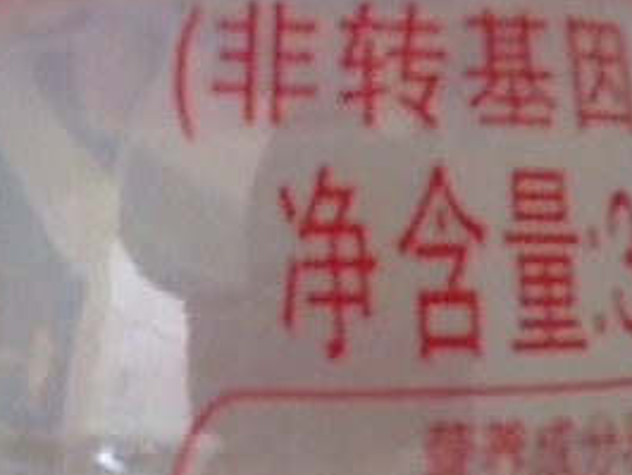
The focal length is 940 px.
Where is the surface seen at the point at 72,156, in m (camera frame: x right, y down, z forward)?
(-0.014, -0.005, 0.056)

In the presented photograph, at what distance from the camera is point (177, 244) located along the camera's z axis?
53 mm

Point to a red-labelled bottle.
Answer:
(325, 409)

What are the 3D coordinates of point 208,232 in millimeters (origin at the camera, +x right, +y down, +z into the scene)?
(-6, 0, 53)

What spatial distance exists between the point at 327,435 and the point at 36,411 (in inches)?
0.67

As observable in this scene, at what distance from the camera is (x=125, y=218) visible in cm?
5.4

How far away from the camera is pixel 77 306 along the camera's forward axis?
0.177 feet

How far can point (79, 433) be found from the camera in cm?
5.2

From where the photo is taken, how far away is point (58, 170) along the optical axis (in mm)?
57

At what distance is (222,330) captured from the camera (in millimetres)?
52

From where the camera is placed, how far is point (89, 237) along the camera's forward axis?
0.055m

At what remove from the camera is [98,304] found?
0.054 m
